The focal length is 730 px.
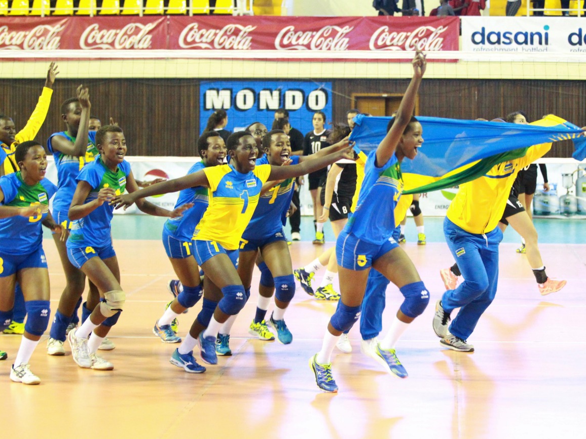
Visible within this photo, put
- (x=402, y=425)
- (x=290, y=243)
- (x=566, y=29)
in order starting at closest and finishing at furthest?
(x=402, y=425) → (x=290, y=243) → (x=566, y=29)

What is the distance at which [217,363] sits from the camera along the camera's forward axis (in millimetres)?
5835

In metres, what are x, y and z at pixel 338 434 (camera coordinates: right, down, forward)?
(0.26, 1.25, 4.22)

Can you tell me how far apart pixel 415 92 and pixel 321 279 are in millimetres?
5571

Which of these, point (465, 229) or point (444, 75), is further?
point (444, 75)

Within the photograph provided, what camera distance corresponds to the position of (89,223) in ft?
18.1

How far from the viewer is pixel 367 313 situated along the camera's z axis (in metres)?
5.92

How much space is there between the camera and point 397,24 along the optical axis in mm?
17645

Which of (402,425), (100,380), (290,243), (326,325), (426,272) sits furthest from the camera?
(290,243)

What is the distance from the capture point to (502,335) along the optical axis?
6.77 meters

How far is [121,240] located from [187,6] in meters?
9.02

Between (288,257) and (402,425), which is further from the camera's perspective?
(288,257)

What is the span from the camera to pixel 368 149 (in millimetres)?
6154

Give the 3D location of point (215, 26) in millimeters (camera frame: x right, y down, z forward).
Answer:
(-1921, -4799, 18017)

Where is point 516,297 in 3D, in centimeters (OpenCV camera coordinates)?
(264, 92, 859)

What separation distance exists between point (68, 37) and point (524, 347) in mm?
15438

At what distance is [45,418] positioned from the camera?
14.7ft

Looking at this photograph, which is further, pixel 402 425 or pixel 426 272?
pixel 426 272

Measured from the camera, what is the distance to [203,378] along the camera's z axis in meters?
5.43

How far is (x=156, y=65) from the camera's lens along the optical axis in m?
19.3

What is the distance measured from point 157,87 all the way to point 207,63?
1.47 m

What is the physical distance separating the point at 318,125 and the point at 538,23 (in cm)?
800

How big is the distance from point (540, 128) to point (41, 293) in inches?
165
